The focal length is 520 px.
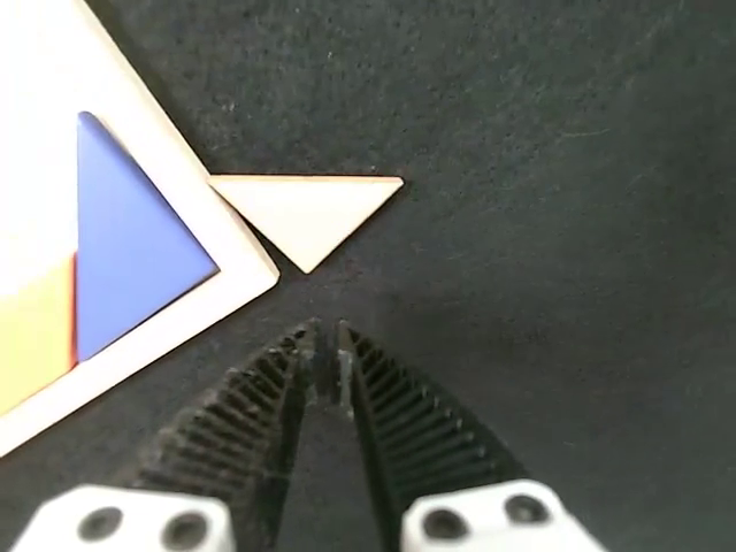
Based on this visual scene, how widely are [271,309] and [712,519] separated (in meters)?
0.204

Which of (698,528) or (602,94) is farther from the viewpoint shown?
(698,528)

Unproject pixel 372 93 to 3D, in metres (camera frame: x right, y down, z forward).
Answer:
(0.003, -0.048, 0.142)

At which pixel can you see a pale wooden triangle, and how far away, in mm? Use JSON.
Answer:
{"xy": [308, 213], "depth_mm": 151}

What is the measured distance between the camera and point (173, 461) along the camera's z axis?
8.7cm

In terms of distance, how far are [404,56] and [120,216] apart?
0.291 feet

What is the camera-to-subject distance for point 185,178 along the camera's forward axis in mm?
142

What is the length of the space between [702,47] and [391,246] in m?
0.104

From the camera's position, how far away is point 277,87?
139 mm

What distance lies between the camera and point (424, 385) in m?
0.106

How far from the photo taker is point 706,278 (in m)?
0.175

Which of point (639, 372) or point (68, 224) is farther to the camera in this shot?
point (639, 372)

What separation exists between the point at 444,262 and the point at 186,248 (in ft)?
0.252

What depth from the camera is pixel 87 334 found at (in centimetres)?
15.4

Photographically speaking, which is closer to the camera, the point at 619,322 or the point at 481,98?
the point at 481,98

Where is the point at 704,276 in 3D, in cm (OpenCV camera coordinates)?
(11.4, 0.3, 17.4)

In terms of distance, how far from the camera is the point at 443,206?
156 mm

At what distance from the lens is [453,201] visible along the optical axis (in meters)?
0.156
